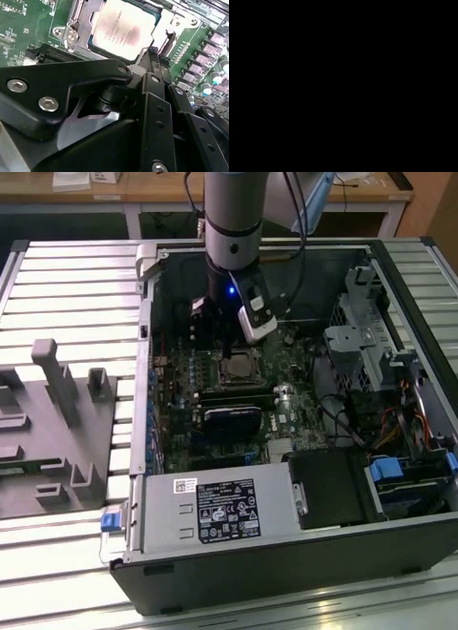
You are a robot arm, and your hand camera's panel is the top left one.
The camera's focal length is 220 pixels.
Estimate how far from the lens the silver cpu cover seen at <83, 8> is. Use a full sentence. The distance between the camera and the silver cpu cover seen at <83, 8> comes out to 6.4 inches.
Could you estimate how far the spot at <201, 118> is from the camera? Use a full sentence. Seen from the camera, the spot at <201, 118> lies at a depth of 3.8 inches.
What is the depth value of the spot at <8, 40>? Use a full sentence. The depth of the spot at <8, 40> is 7.7 inches.
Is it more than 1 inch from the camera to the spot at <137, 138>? yes
